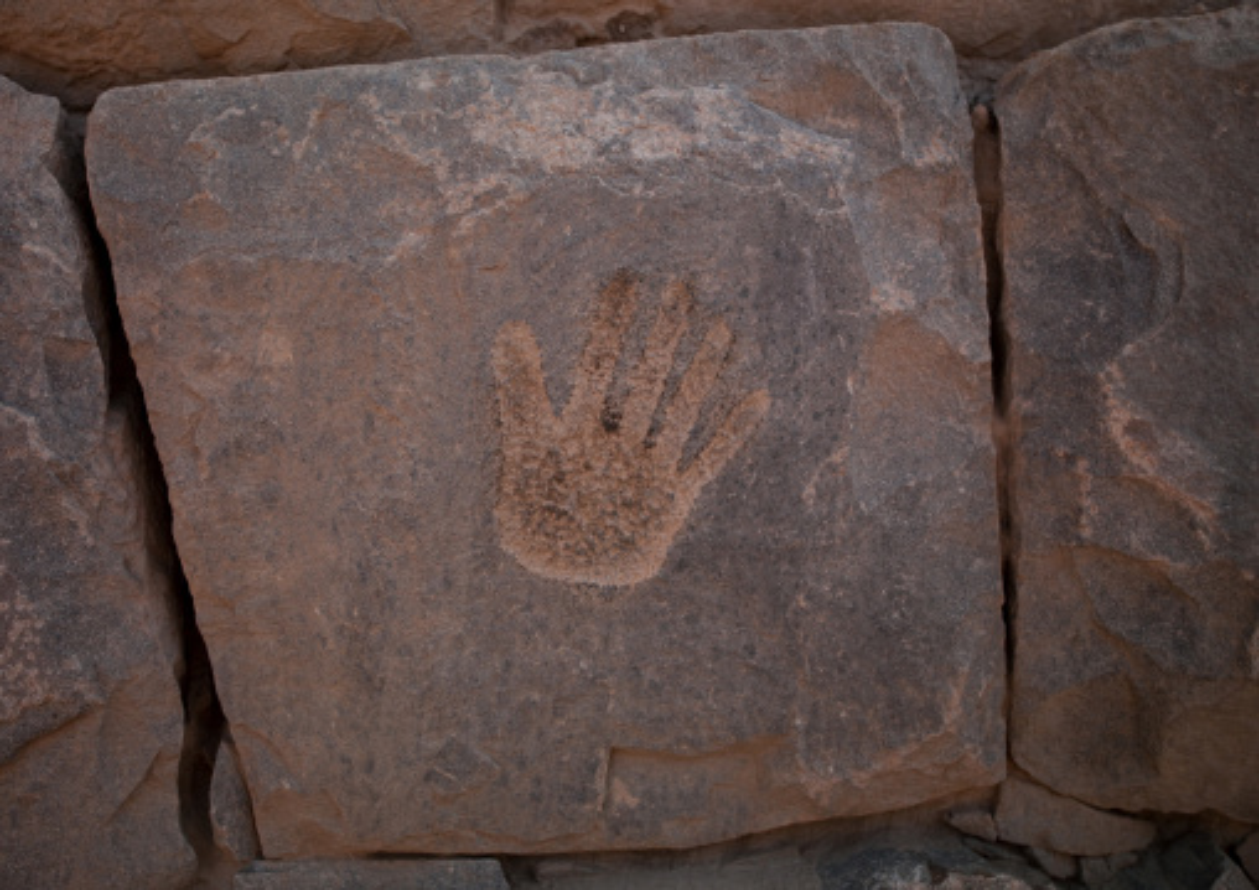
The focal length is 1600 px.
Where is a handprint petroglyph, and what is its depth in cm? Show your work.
Pixel: (608, 452)
Opposite edges: (546, 576), (685, 286)
Size in pixels = √((685 − 546)² + (576 − 286)²) = 322 px
Physical size ≈ 19.2 cm
Distance = focal length × physical size ÷ size in pixels = 1600 × 19.2 ÷ 322 = 95.4 cm
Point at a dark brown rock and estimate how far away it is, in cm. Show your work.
Pixel: (543, 502)
Opposite edges: (105, 234), (997, 606)
Size in pixels = √((997 − 105)² + (606 − 234)²) = 966 px
Physical size ≈ 57.7 cm
Distance = focal length × physical size ÷ size in pixels = 1600 × 57.7 ÷ 966 = 95.6 cm
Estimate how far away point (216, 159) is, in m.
0.940
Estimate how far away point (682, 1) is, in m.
1.006
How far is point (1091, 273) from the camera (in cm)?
98.3
